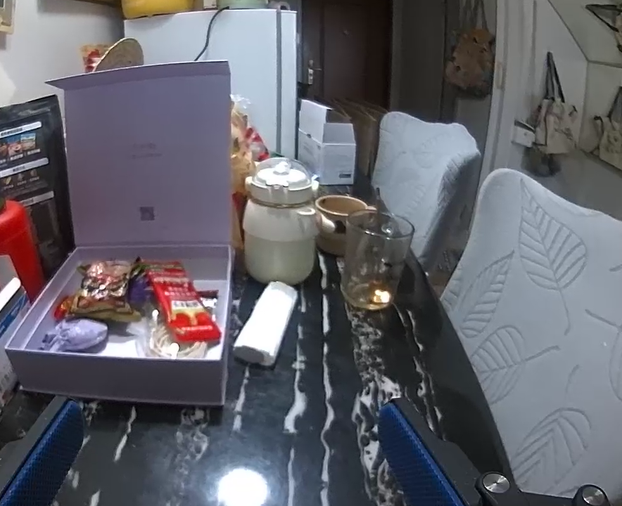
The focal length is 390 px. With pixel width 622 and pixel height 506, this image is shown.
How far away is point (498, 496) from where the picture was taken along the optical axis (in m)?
0.072

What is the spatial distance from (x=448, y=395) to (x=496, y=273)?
7.38 inches

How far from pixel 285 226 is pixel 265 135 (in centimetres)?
72.6

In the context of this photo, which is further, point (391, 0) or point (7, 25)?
point (391, 0)

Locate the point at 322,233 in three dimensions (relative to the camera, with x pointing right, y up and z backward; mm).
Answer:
(18, 31, -609)

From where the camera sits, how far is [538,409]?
0.346 m

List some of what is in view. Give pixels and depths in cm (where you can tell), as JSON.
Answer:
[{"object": "white rolled cloth", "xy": [268, 321], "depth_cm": 42.5}, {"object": "open lilac box", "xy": [119, 372], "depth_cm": 30.5}, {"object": "brown snack packet", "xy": [106, 290], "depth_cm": 38.2}, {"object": "glass", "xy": [375, 258]}, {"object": "cream pot", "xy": [280, 229], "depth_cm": 47.6}, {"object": "purple soft pouch", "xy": [78, 335], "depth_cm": 35.0}]

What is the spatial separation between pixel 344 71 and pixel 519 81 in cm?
228.2

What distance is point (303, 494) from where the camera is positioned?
0.265m

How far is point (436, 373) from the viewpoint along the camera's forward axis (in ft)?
1.330

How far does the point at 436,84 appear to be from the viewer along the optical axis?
2.965 meters

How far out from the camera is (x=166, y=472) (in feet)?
0.864

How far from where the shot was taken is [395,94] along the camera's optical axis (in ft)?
12.037

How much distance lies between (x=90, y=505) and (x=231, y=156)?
0.412m

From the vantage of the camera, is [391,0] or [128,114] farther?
[391,0]

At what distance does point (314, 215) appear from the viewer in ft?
1.587

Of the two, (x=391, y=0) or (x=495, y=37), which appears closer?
(x=495, y=37)

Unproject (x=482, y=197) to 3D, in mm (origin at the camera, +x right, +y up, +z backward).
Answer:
(243, 80, -508)
